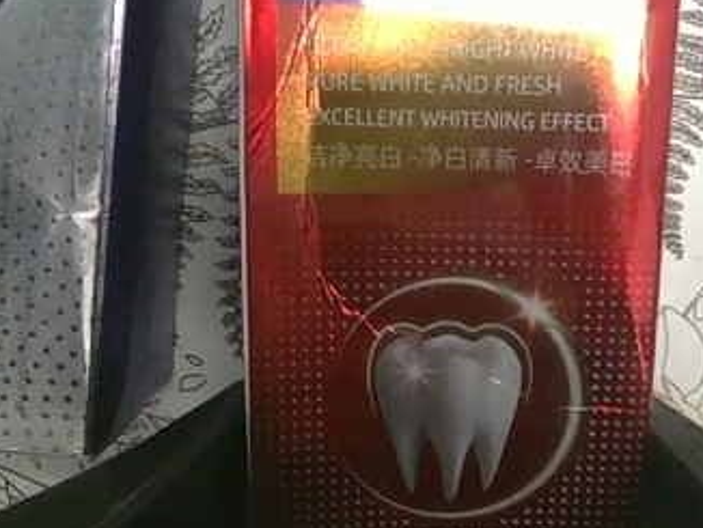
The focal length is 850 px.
Query: At what distance from the camera does point (594, 320) appear? [centimeters]
Result: 10.8 centimeters
Query: From this vantage point, how far off is point (331, 296)? [centimeters]
Result: 11.0 centimeters
Query: in the picture how much farther away point (701, 5) is than point (208, 481)
[centimeters]
Result: 2.5 centimeters
